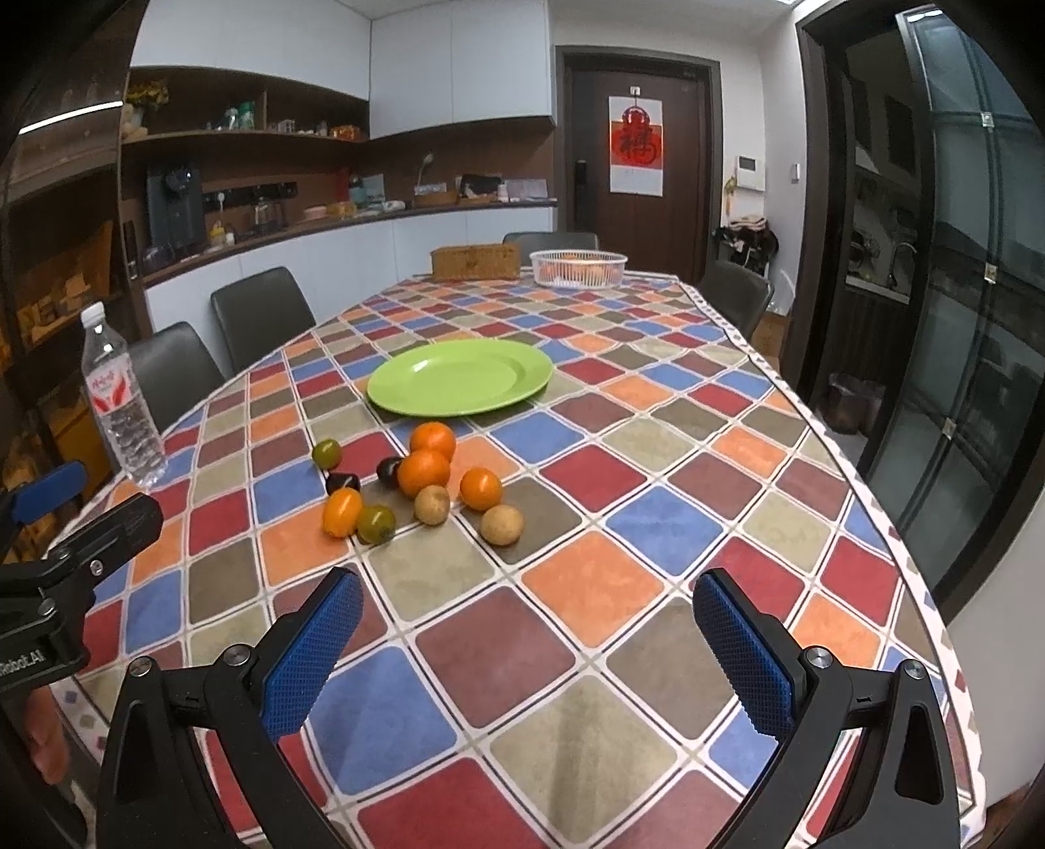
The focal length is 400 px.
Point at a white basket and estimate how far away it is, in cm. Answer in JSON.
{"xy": [563, 270], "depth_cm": 92.7}
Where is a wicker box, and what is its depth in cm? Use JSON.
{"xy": [469, 260], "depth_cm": 104.6}
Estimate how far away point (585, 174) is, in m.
2.036
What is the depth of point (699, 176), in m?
1.908
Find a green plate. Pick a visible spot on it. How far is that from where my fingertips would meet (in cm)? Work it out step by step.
Where the fingertips would meet: at (531, 561), depth ≈ 12.9 cm
Green plate: at (462, 375), depth ≈ 48.8 cm
Forward = object depth - fingertip depth = 48.8 - 12.9 = 35.9 cm
Right of the fingertips ≈ -8.2 cm
Down from the fingertips ≈ -12.8 cm
Straight-line distance = √(forward² + right² + down²) = √(35.9² + (-8.2)² + (-12.8)²) = 39.0 cm
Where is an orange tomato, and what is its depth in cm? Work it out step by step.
Position in the image: (481, 490)
Opposite edges: (459, 489), (502, 489)
Size in pixels = 502 - 459 = 43 px
True size ≈ 3.1 cm
Distance from the camera = focal length · true size / size in pixels = 400 · 3.1 / 43 = 28.8 cm
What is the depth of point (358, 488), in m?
0.303
